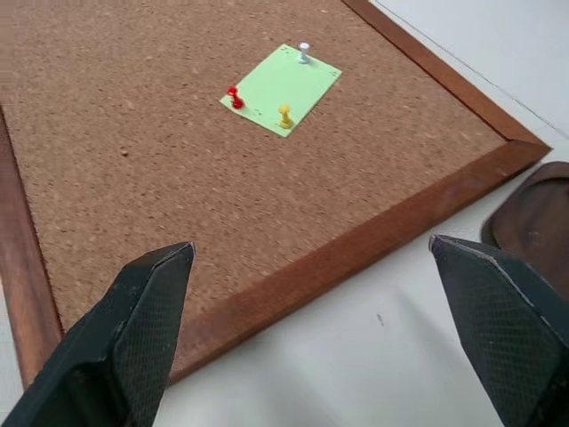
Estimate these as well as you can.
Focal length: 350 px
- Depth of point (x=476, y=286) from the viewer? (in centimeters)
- 8.1 cm.
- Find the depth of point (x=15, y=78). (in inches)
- It's roughly 9.5 in from the lens.
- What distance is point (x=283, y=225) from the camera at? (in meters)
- It's roughly 0.192 m from the lens.
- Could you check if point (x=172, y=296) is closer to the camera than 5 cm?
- no
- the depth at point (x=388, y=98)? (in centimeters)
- The camera is 22.7 cm from point (x=388, y=98).
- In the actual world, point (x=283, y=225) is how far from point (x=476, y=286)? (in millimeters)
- Straight line: 120 mm.
